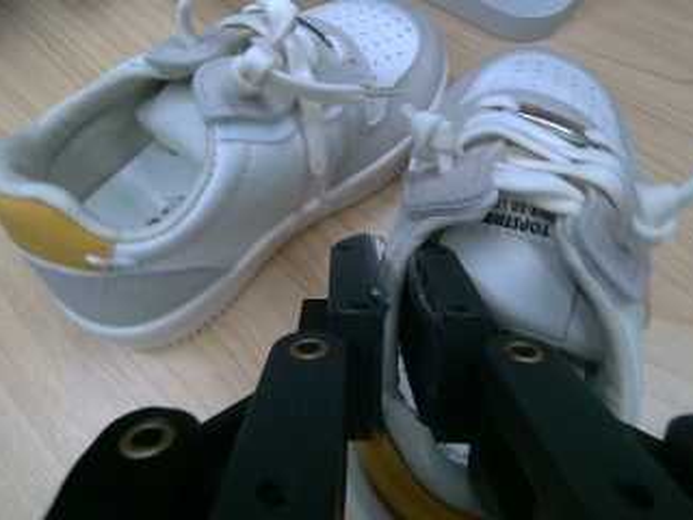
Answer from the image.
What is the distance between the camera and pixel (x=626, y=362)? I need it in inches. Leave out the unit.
3.5
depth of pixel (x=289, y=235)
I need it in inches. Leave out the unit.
6.5
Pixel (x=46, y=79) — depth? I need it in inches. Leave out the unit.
8.3
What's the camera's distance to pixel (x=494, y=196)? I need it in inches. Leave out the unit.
3.7
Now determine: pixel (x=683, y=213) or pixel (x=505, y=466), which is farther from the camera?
pixel (x=683, y=213)
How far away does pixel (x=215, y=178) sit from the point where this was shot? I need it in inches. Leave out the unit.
4.6
